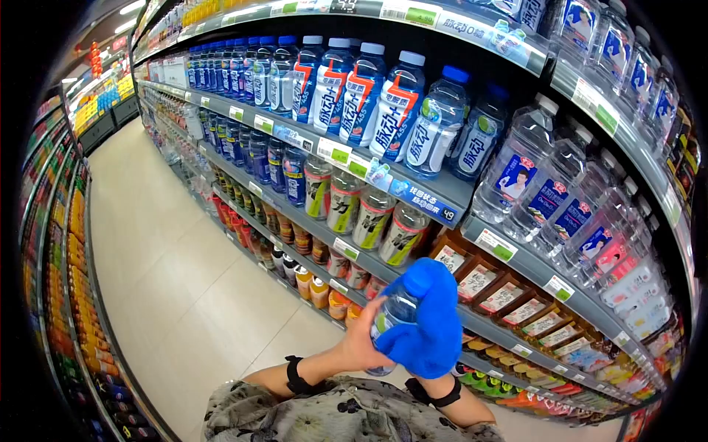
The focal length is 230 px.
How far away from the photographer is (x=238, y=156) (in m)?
0.73

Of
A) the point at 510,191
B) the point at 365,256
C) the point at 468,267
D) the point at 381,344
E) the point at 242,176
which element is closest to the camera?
the point at 381,344

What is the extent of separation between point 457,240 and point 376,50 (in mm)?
408

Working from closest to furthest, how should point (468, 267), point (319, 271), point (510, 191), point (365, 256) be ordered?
1. point (510, 191)
2. point (468, 267)
3. point (365, 256)
4. point (319, 271)

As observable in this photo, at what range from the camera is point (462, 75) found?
262 millimetres

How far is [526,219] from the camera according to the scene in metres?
0.33

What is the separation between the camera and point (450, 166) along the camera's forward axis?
434mm

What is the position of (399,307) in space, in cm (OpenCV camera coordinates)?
(4.5, 10.3, 27.3)

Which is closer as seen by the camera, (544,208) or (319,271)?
(544,208)

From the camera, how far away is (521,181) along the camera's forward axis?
11.04 inches

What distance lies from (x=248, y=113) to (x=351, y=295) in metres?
0.74

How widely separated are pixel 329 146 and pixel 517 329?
0.72m

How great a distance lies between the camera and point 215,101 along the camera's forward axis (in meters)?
0.56

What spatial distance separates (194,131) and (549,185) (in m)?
1.32

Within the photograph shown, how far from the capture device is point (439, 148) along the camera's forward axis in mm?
342

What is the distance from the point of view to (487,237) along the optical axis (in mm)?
364

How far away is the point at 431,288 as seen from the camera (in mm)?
249

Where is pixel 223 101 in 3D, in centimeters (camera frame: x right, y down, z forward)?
(-44.4, -39.6, 53.7)

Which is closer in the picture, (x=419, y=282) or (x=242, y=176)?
(x=419, y=282)

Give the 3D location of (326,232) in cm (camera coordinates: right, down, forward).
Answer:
(-11.0, 1.9, 66.8)

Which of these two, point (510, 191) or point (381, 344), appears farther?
point (510, 191)

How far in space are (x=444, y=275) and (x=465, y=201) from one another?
0.18 metres

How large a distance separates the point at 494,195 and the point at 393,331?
262 mm
